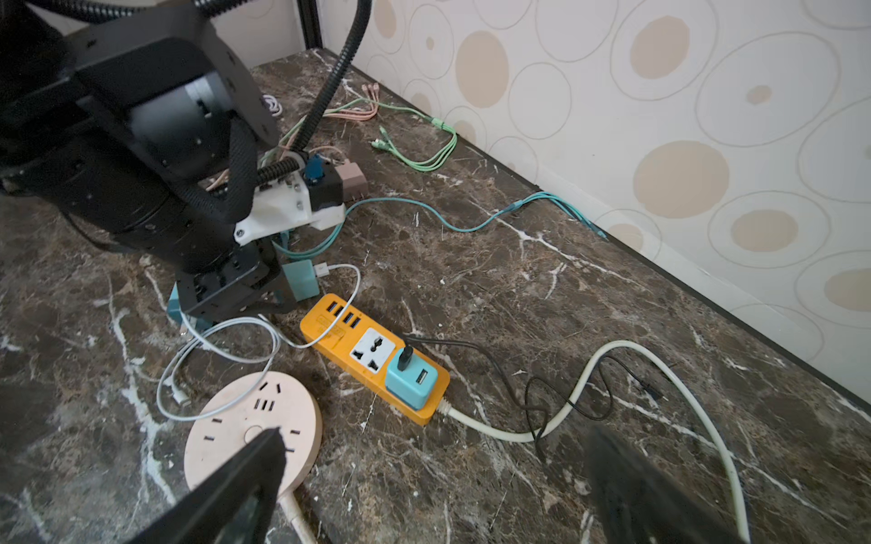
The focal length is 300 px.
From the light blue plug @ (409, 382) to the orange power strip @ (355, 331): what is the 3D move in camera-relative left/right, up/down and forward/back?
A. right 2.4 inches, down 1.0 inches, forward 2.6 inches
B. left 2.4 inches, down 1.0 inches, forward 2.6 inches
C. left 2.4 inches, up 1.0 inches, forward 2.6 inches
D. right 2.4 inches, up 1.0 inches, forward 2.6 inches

C

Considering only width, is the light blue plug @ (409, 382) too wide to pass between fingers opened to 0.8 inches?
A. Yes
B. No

A

